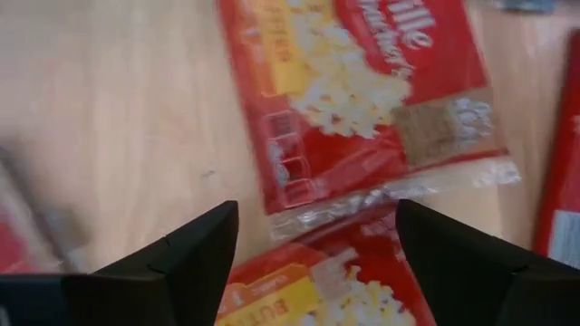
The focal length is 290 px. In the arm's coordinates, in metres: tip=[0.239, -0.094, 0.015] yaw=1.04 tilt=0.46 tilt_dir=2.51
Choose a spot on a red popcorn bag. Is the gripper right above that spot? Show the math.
Red popcorn bag: pixel (558, 225)
Spot straight below the gripper: (315, 214)
Error right in the image ≈ 0.104 m
Error up in the image ≈ -0.005 m
Image right, in the arm's axes = (cos(yaw), sin(yaw)) = (cos(1.04), sin(1.04)) = (0.506, 0.862)
Image up, in the arm's axes = (-sin(yaw), cos(yaw)) = (-0.862, 0.506)
Move = error right * image right + error up * image up = 0.104 * (0.506, 0.862) + (-0.005) * (-0.862, 0.506) = (0.057, 0.087) m
Target = tip + move = (0.239, -0.094) + (0.057, 0.087) = (0.296, -0.007) m
Distance to move = sqrt(0.057^2 + 0.087^2) = 0.104 m
Lined up (within 0.02 m)? 0.104 >= 0.02, so no
